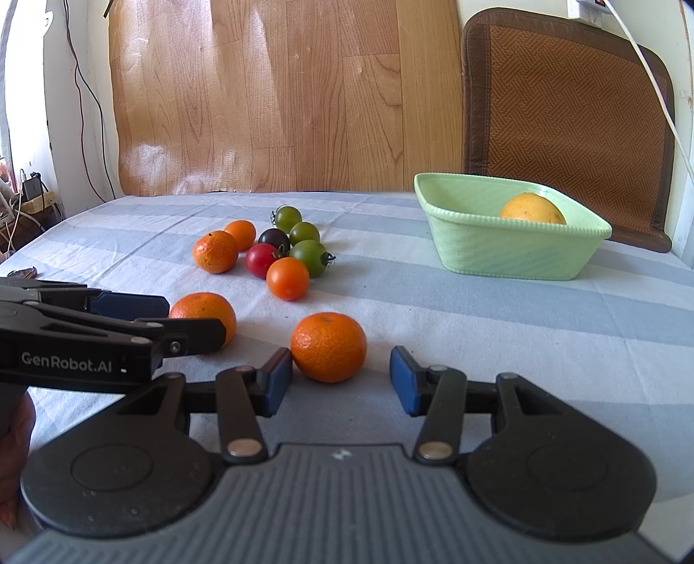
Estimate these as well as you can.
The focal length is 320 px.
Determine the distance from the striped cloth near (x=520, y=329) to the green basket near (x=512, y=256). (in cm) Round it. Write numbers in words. Six centimetres.
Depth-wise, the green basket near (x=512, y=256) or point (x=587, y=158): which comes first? The green basket near (x=512, y=256).
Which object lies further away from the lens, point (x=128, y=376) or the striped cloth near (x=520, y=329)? The striped cloth near (x=520, y=329).
